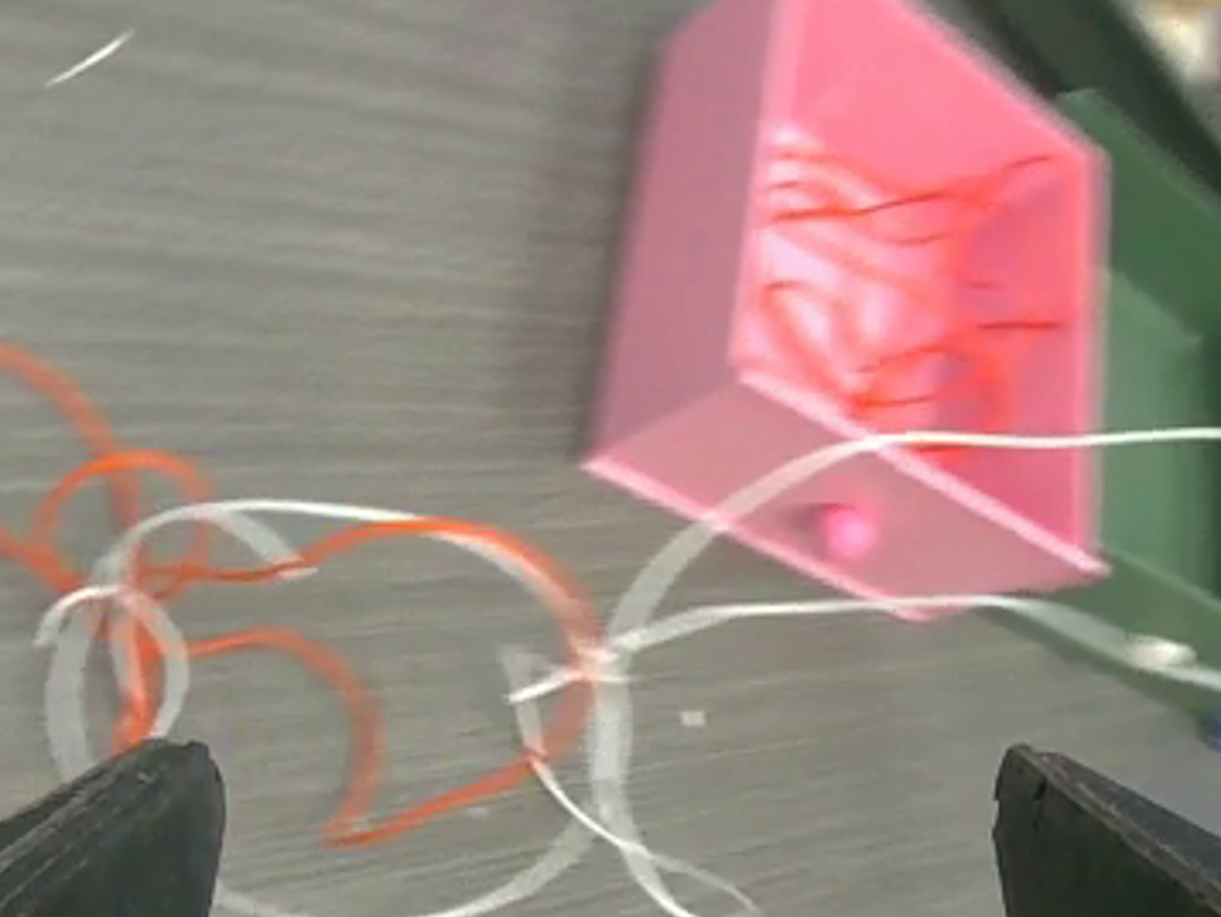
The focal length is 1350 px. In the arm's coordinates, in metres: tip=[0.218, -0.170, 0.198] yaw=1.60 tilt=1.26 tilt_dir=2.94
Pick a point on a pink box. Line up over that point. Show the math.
Pink box: pixel (812, 90)
Spot straight below the gripper: (106, 915)
Gap right in the image ≈ 0.194 m
Gap up in the image ≈ 0.287 m
Image right, in the arm's axes = (cos(yaw), sin(yaw)) = (cos(1.60), sin(1.60)) = (-0.029, 1.000)
Image up, in the arm's axes = (-sin(yaw), cos(yaw)) = (-1.000, -0.029)
Move = gap right × image right + gap up × image up = 0.194 × (-0.029, 1.000) + 0.287 × (-1.000, -0.029) = (-0.293, 0.186) m
New position = tip + move = (0.218, -0.170) + (-0.293, 0.186) = (-0.075, 0.016) m
Distance to move = √((-0.293)² + 0.186²) = 0.347 m
Already lined up (within 0.02 m)? 0.347 ≥ 0.02, so no
